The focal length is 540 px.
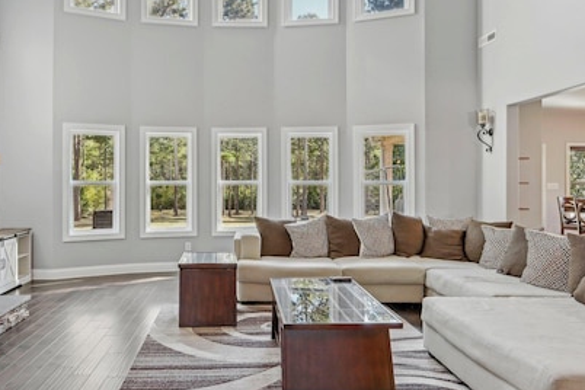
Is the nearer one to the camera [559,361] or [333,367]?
[559,361]

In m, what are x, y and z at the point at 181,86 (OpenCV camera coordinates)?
(-1.62, -1.57, 7.61)

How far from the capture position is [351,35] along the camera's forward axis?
7.84 metres

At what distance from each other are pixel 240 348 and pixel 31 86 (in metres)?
4.73

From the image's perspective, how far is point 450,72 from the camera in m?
7.58

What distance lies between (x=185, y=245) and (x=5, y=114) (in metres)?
3.02

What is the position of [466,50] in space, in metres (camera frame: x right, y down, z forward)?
(2.36, -1.99, 7.58)

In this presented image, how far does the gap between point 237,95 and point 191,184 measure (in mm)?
1468

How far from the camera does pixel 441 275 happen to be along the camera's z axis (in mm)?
5371

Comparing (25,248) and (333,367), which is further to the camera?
(25,248)

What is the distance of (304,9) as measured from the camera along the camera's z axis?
25.9 ft

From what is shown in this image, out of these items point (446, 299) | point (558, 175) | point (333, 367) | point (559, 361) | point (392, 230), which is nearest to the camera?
point (559, 361)

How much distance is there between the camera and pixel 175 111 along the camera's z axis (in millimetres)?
7590

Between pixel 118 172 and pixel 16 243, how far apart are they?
167 centimetres

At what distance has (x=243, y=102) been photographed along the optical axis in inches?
307

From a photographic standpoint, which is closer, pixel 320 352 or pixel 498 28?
pixel 320 352

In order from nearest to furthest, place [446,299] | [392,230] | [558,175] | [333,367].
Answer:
[333,367] < [446,299] < [392,230] < [558,175]

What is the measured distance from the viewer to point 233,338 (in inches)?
178

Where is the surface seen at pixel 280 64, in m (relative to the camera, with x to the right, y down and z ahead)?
(-0.19, -1.92, 7.85)

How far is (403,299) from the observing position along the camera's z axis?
580cm

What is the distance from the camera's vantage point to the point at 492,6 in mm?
7105

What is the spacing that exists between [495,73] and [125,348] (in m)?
5.58

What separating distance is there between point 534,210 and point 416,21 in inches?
116
